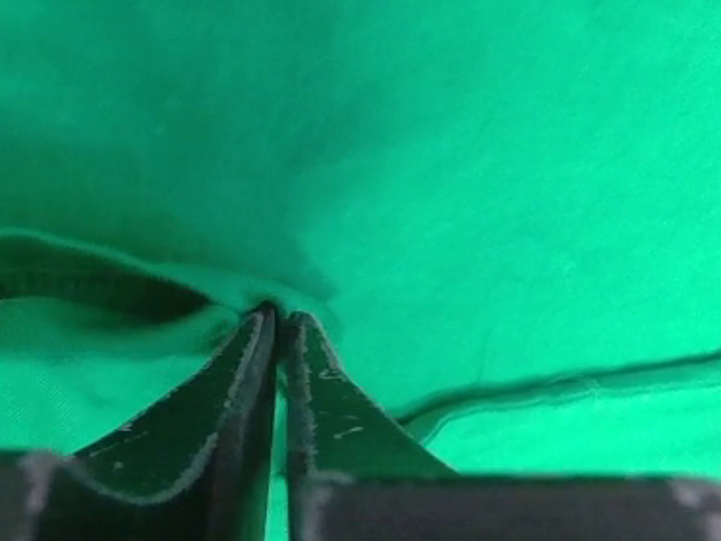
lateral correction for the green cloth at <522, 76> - right
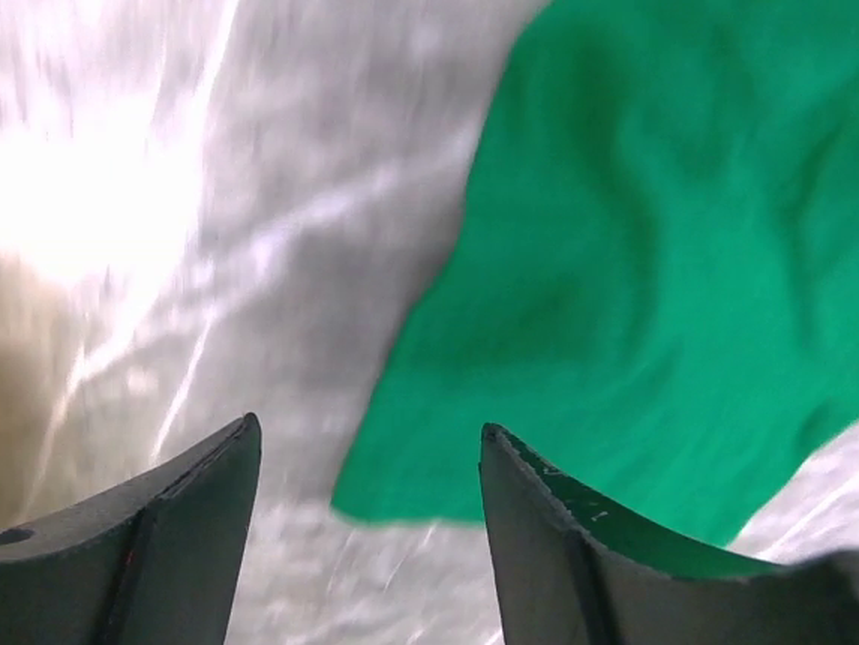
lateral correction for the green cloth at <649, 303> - right
